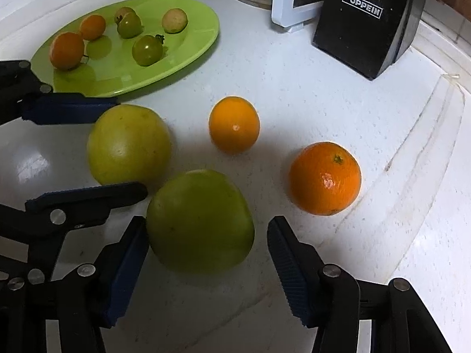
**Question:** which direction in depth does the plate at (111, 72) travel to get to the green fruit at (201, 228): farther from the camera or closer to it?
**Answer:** closer

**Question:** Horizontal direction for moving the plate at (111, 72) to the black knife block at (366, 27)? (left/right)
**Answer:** right

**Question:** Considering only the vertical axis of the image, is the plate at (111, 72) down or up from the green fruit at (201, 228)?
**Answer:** up

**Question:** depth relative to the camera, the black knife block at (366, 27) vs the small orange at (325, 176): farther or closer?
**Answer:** farther

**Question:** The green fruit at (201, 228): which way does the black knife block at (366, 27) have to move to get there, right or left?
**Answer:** left

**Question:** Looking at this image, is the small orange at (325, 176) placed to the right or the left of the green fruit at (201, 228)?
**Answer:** right

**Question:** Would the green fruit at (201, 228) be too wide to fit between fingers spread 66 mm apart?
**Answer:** No

